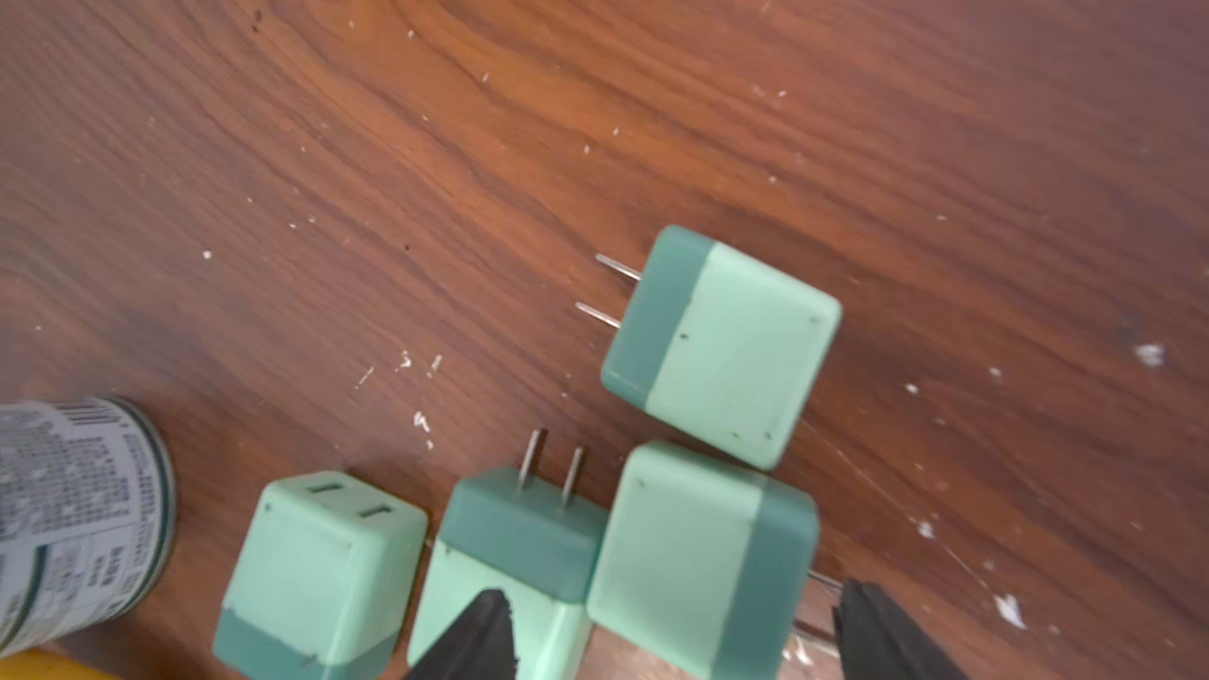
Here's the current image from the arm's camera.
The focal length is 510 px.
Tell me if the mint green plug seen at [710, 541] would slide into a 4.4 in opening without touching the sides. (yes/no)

Yes

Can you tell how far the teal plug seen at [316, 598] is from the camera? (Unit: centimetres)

Maybe 13.5 cm.

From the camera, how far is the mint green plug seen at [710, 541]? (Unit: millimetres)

Roughly 119 mm from the viewpoint.

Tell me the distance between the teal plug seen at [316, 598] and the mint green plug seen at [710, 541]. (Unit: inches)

About 4.2 in, straight-line.

